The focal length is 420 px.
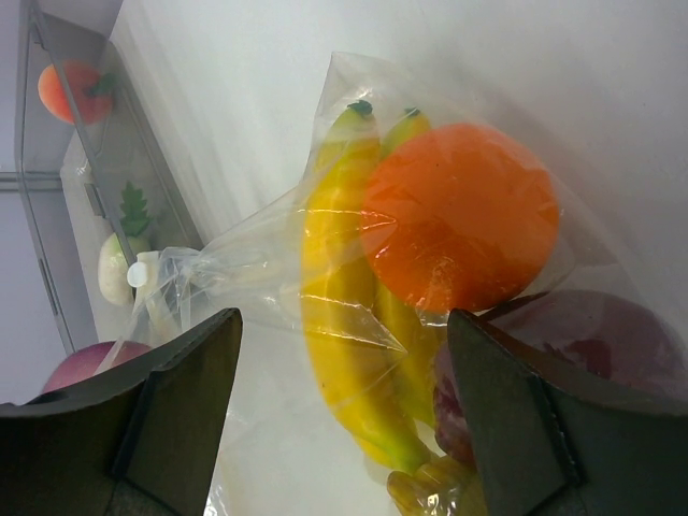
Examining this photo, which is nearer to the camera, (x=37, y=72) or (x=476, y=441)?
(x=476, y=441)

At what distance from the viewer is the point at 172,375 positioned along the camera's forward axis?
0.091 metres

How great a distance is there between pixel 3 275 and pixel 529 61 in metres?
0.891

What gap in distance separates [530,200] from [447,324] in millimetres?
52

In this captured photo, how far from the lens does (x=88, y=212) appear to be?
0.662m

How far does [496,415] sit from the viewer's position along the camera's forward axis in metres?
0.103

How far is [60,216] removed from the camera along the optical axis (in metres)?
0.815

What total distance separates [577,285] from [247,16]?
0.311m

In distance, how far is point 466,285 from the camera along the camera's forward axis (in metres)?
0.150

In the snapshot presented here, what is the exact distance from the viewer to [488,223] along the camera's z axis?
0.146 m

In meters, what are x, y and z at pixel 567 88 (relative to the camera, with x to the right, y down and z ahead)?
(0.095, -0.076, 0.181)

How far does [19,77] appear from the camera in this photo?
1.770ft

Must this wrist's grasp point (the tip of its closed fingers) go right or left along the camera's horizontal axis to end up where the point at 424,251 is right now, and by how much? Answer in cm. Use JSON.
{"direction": "right", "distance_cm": 2.9}

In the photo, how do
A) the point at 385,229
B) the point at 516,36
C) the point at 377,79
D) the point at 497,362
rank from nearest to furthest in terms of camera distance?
the point at 497,362 → the point at 385,229 → the point at 516,36 → the point at 377,79

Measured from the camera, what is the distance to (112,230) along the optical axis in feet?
2.002

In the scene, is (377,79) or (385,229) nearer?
(385,229)

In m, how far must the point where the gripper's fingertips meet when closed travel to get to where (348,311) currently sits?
0.030

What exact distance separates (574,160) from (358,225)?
10.0 cm

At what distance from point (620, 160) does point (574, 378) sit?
0.420ft

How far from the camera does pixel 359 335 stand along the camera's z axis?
179 millimetres

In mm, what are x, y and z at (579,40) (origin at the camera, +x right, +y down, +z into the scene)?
(98, -94, 175)

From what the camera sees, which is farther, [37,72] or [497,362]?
[37,72]

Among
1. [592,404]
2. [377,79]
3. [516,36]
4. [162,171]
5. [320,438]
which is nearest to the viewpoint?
[592,404]

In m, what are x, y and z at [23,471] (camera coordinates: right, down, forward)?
(-0.042, 0.027, 0.054)

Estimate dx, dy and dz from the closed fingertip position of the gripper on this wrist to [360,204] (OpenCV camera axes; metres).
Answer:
(0.007, -0.043, 0.021)

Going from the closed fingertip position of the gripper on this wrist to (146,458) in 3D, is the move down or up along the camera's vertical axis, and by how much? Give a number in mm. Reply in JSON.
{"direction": "down", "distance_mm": 18}

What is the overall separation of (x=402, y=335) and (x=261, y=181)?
220 mm
